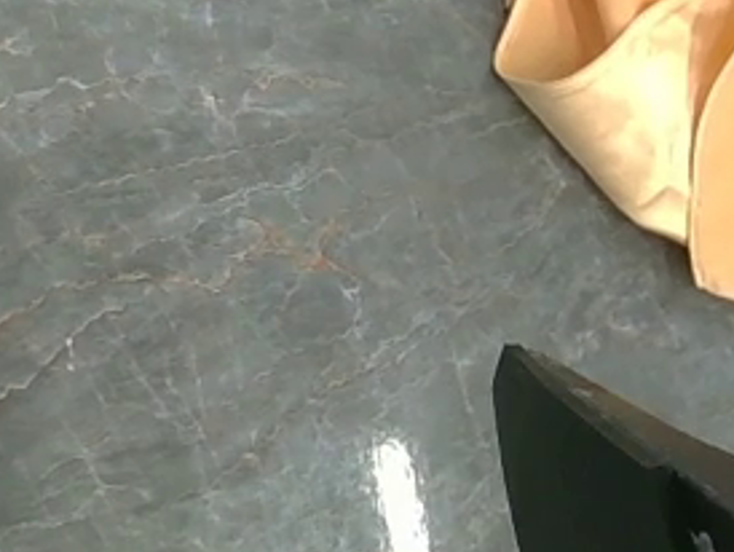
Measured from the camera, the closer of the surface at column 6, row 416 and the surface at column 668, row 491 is the surface at column 668, row 491.
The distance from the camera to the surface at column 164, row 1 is 44.2 cm.
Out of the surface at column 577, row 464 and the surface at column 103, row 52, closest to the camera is the surface at column 577, row 464.
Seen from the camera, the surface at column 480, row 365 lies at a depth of 48.4 cm.
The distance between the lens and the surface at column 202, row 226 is 42.5 cm.
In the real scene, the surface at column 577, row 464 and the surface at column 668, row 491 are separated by 2.2 cm, point to point.
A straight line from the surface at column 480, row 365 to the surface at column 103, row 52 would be 21.5 cm long.
